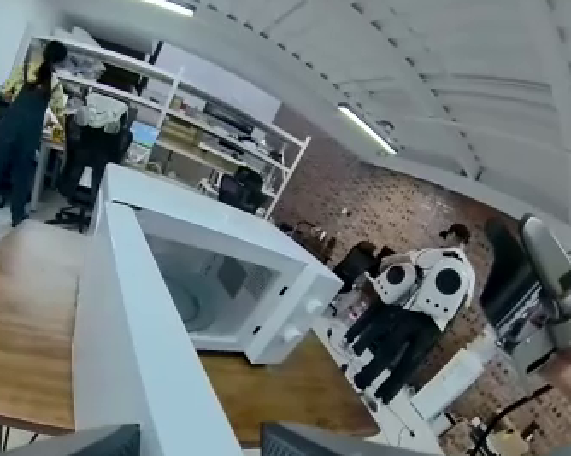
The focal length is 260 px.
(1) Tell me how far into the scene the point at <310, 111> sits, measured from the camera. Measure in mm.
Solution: Somewhere near 3934 millimeters.
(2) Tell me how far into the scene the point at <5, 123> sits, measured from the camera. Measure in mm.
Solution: Somewhere near 1173 millimeters.
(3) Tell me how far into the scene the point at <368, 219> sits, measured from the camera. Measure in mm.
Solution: Somewhere near 4288 millimeters.
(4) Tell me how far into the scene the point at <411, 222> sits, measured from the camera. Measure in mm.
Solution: Somewhere near 3841 millimeters.
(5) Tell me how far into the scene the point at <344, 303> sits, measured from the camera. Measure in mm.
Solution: Somewhere near 3532 millimeters.
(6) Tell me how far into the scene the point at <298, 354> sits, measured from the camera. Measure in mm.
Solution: Somewhere near 621 millimeters.
